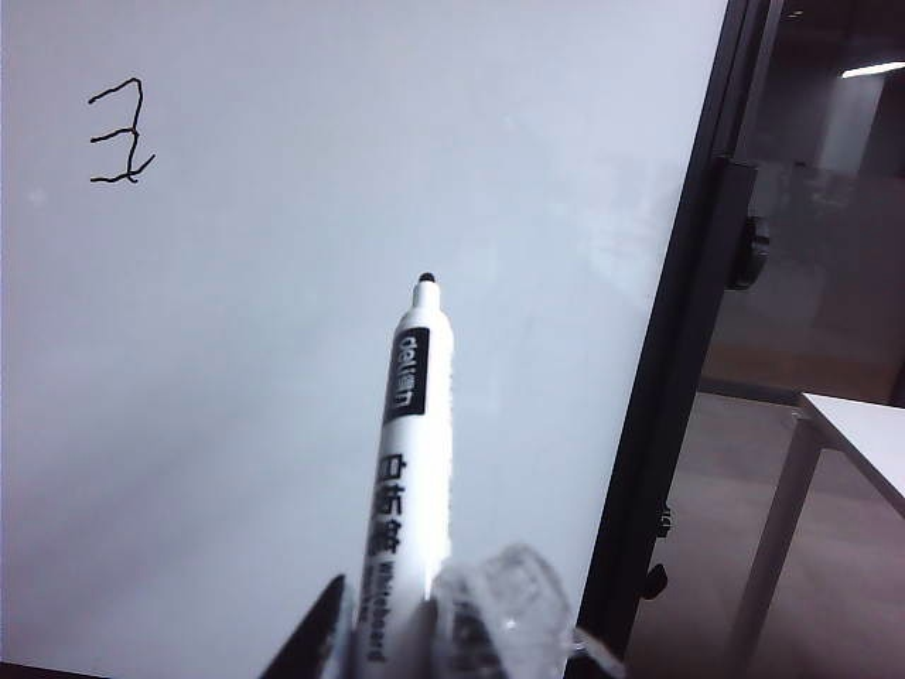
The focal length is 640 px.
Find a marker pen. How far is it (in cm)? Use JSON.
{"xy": [406, 548], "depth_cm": 10.2}
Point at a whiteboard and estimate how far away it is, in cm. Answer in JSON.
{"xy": [202, 310], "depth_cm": 42.5}
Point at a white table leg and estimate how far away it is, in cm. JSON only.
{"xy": [806, 444], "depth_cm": 117.5}
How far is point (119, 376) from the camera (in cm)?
44.1
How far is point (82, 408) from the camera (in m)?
0.449
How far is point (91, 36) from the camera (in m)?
0.376
